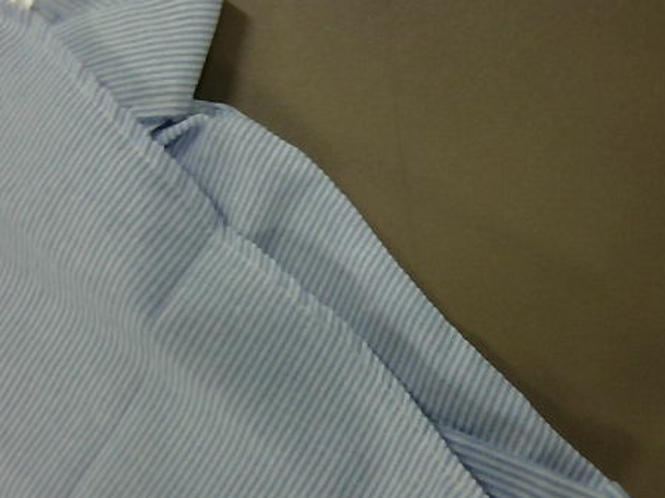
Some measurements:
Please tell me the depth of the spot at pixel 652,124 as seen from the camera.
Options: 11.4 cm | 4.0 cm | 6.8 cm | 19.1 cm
19.1 cm
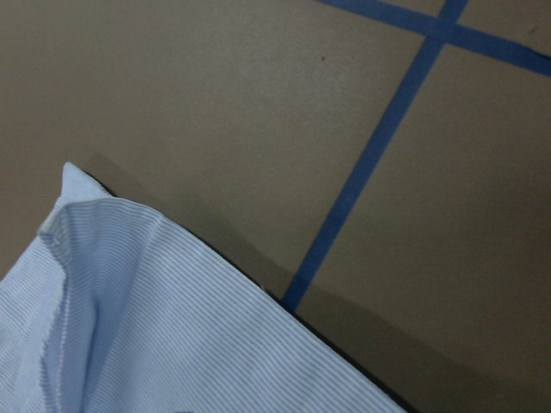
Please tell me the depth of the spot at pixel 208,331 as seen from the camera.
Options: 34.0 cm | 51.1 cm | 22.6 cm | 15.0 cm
22.6 cm
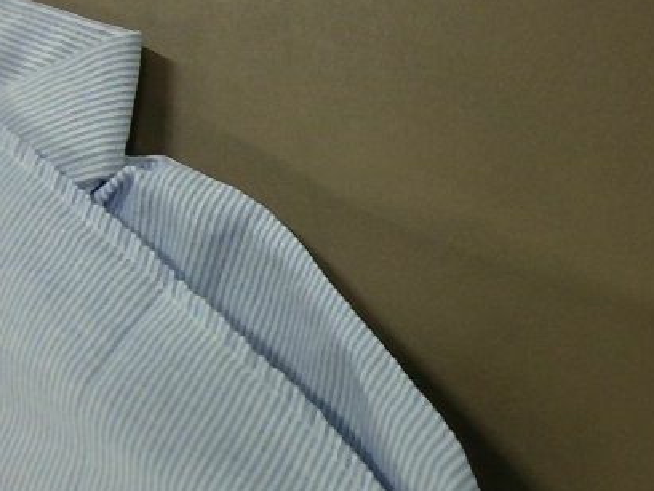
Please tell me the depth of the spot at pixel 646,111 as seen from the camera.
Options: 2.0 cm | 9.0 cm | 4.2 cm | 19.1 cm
19.1 cm
